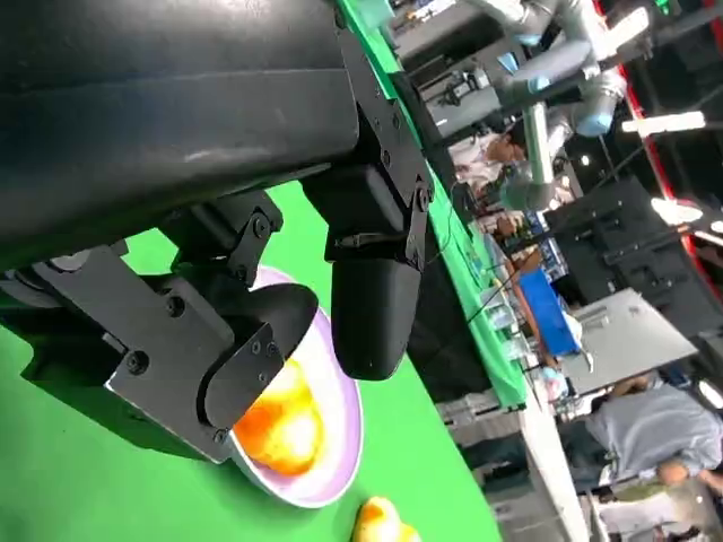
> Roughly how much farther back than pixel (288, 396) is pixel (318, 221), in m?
0.306
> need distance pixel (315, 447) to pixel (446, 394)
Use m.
0.878
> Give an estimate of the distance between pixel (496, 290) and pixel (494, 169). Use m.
2.043
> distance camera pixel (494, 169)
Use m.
2.973
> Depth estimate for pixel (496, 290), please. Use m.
1.139
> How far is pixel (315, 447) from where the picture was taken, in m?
0.323
